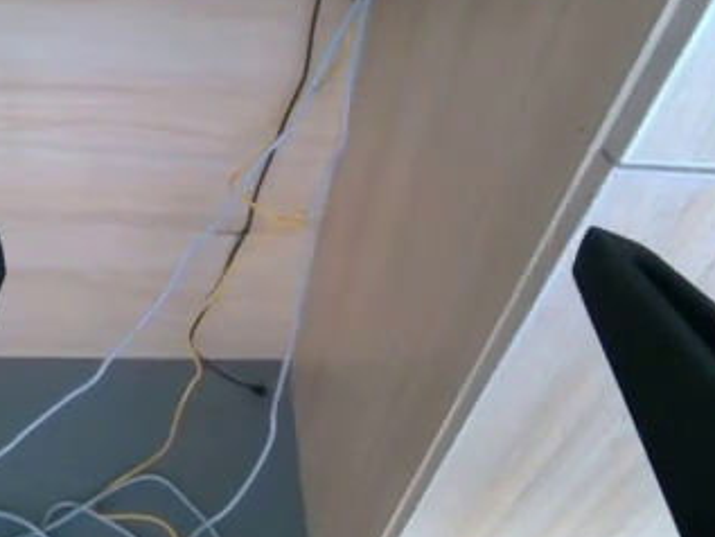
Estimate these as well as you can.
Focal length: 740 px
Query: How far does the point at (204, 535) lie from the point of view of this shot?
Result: Approx. 99.6 centimeters.
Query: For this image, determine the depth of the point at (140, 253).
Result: Approx. 101.2 centimeters.
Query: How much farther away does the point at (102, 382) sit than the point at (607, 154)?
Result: Approx. 70.4 centimeters.
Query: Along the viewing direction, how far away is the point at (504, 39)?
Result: Approx. 52.0 centimeters.
